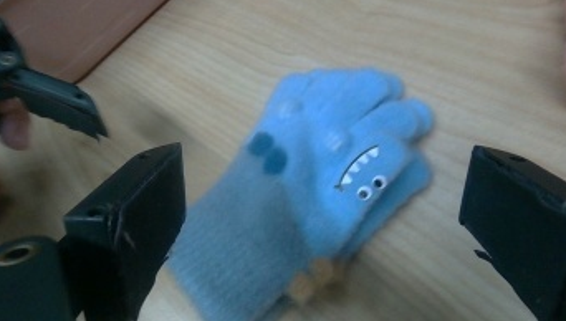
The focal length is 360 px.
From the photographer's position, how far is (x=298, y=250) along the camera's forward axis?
0.492ft

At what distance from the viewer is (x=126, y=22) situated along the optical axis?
0.277 m

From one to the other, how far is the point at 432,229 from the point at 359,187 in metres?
0.034

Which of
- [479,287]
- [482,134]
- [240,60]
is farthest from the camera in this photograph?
[240,60]

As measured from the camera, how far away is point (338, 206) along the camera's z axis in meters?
0.156

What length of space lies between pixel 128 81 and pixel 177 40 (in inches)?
1.86

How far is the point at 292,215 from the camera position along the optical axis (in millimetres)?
157

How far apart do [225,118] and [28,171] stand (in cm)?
14.3

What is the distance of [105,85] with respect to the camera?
264 mm

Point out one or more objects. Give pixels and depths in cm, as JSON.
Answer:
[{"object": "blue glove", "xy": [318, 191], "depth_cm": 16.0}]

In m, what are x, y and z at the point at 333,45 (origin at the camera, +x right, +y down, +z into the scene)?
(0.031, -0.070, 0.216)

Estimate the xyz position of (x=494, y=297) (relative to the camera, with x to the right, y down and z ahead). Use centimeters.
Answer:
(7.8, 5.1, 13.3)

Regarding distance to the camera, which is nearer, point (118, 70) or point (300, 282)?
point (300, 282)

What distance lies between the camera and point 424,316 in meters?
0.137

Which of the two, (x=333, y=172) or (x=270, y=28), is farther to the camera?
(x=270, y=28)

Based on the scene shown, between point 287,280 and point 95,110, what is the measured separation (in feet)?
0.361

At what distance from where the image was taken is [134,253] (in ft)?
0.237

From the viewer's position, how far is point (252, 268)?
0.485 ft
